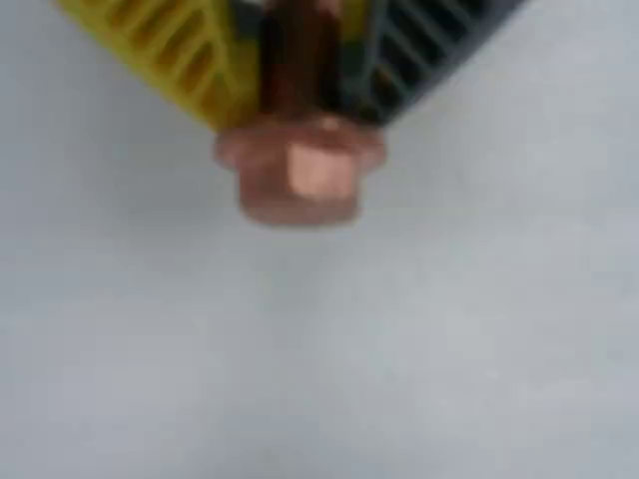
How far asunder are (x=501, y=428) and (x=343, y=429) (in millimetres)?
52

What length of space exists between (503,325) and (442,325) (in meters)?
0.02

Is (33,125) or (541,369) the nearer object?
(541,369)

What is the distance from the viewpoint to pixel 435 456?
5.80 inches

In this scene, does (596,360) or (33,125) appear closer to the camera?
(596,360)

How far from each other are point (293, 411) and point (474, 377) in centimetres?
6.4

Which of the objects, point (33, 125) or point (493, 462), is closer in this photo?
point (493, 462)

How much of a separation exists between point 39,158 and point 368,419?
18.4 centimetres

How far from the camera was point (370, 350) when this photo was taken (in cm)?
16.2

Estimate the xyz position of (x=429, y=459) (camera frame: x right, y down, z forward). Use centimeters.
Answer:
(3.6, 7.1, 14.7)

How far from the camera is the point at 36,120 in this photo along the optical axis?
0.692 feet

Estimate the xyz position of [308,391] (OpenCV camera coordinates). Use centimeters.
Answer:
(-0.4, 5.4, 16.1)

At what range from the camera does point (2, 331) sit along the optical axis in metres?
0.19

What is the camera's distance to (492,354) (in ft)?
0.51

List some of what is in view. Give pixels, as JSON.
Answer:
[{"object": "bolt", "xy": [300, 170]}]

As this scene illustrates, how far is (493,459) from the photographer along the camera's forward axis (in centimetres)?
14.4

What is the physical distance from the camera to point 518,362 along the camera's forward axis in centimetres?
15.4

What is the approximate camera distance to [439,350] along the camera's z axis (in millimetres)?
158
